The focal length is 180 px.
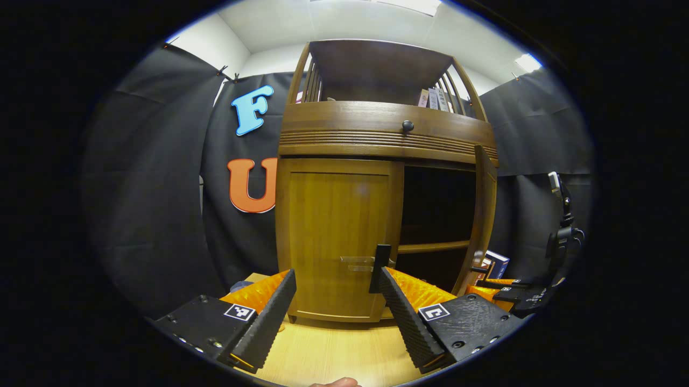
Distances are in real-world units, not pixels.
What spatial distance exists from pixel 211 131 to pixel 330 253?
0.863 metres

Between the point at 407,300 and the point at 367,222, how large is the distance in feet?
0.893

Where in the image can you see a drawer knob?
(407, 126)

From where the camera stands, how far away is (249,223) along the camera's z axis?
0.705 metres

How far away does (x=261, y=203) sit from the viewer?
0.706m

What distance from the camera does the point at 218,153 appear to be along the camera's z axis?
656 millimetres

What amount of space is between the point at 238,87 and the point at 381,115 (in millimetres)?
880

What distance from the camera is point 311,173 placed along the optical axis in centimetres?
33.9

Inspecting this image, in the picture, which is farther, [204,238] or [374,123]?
[204,238]

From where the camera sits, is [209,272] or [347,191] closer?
[347,191]

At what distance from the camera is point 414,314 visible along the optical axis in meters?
0.062

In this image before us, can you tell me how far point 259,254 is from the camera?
2.362ft

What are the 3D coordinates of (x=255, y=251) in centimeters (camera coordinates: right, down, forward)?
(-41.9, 30.9, 71.7)

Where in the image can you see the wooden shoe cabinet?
(377,140)

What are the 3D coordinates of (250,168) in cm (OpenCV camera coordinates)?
(-41.6, -13.5, 68.6)

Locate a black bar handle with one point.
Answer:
(379, 263)

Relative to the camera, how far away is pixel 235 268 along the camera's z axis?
0.708m

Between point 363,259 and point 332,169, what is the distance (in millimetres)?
230

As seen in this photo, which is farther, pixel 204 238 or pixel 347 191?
pixel 204 238

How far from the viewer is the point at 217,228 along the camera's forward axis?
68.3cm
